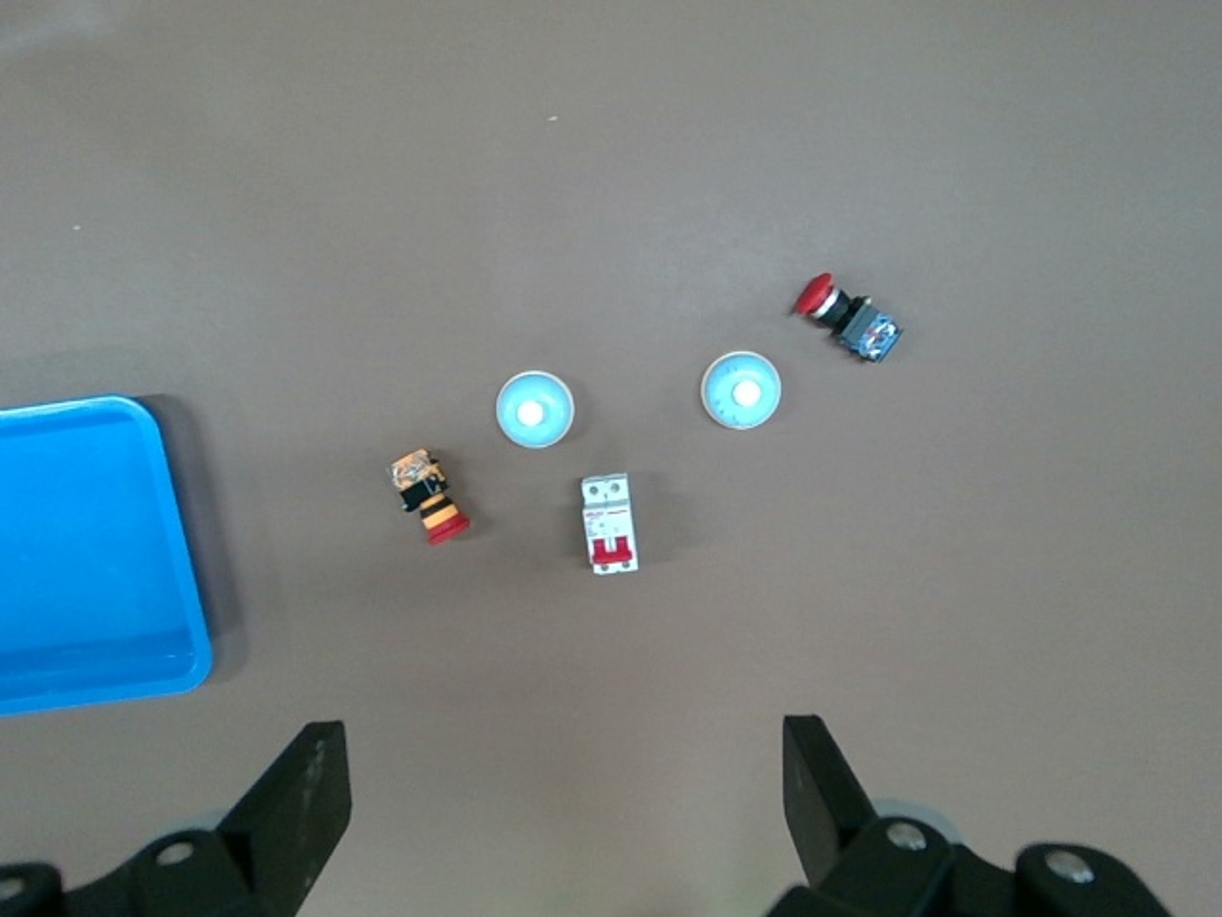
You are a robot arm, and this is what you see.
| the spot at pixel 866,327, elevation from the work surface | 2.9 centimetres. |
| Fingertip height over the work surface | 46.9 centimetres. |
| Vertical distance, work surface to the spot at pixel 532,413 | 3.8 centimetres. |
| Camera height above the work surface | 62.0 centimetres. |
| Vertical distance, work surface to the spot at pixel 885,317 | 2.8 centimetres. |
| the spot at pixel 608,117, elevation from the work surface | 0.0 centimetres. |
